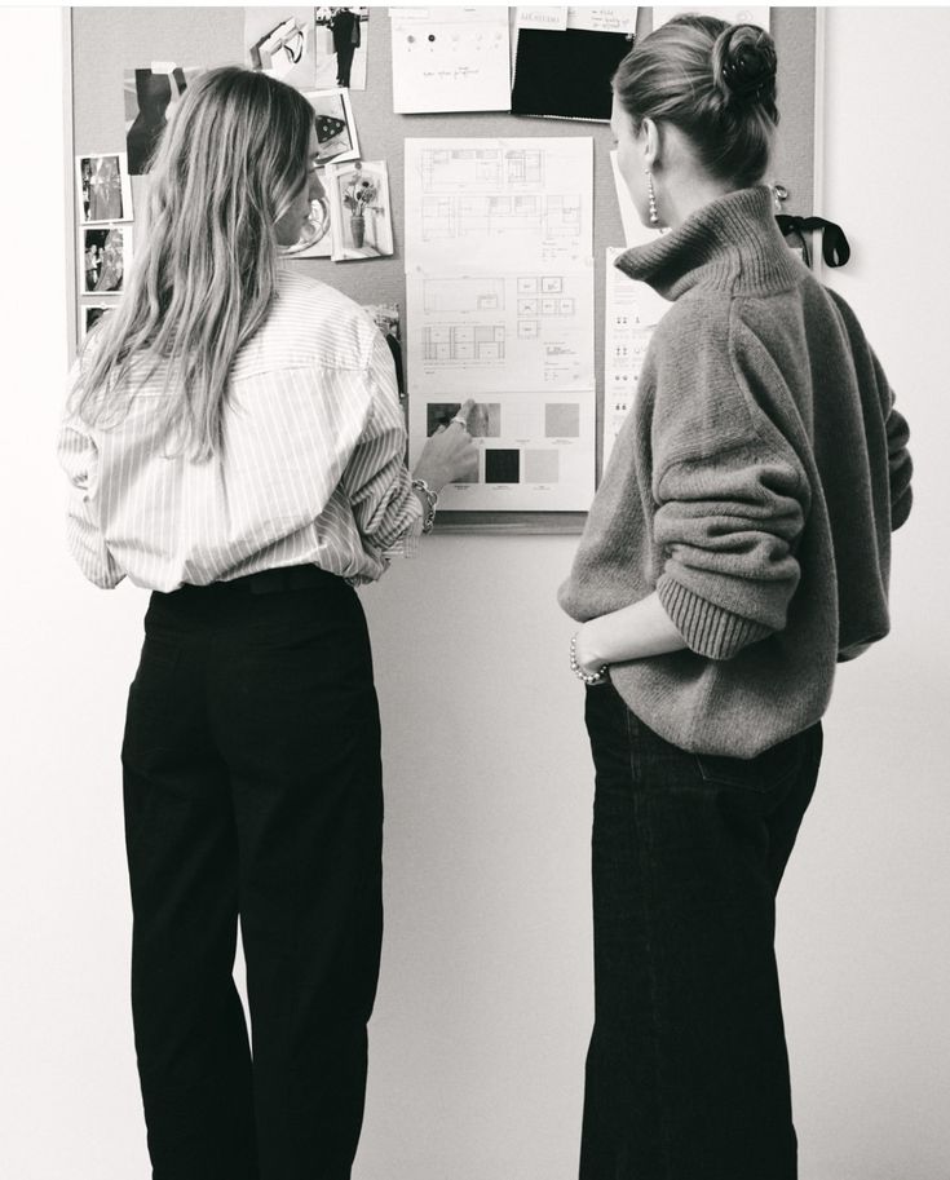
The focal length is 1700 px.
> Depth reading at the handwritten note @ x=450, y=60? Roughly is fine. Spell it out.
two hundred sixty-eight centimetres
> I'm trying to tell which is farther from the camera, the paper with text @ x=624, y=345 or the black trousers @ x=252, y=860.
the paper with text
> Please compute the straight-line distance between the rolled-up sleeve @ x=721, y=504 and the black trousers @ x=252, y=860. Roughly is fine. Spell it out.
eighty-four centimetres
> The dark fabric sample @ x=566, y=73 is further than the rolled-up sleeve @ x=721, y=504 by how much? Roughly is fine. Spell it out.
seventy-two centimetres
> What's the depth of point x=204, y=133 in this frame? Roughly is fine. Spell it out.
two hundred twenty-five centimetres
